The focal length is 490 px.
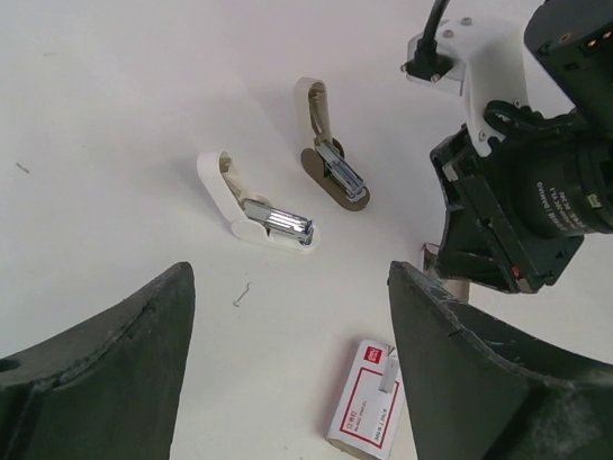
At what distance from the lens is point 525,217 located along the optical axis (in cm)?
25.8

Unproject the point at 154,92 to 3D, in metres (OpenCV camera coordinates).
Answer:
(-0.133, -0.121, 0.421)

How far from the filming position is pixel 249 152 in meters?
0.406

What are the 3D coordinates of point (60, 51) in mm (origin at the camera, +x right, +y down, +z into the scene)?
(-220, -160, 423)

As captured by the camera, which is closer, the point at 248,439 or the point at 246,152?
the point at 248,439

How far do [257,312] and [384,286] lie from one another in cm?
9.8

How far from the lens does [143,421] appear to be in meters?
0.098

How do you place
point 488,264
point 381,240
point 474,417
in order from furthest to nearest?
1. point 381,240
2. point 488,264
3. point 474,417

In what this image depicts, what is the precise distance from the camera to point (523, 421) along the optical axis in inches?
2.48

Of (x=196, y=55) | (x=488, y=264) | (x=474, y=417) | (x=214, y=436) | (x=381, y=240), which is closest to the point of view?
(x=474, y=417)

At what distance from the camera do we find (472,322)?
9.8cm

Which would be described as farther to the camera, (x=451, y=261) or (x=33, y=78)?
(x=33, y=78)

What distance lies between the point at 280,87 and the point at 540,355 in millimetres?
416

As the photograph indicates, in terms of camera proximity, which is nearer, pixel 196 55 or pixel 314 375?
pixel 314 375

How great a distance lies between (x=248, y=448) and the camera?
11.10 inches

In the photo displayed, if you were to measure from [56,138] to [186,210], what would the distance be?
0.119 meters

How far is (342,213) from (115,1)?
322 millimetres

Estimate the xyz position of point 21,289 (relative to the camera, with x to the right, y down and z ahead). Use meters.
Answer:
(-0.180, 0.038, 0.302)

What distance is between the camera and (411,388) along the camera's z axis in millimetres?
122

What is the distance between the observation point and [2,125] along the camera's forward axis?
36.7cm

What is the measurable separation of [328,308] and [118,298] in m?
0.141

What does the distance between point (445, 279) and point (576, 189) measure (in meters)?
0.133

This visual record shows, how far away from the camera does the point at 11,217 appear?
327mm
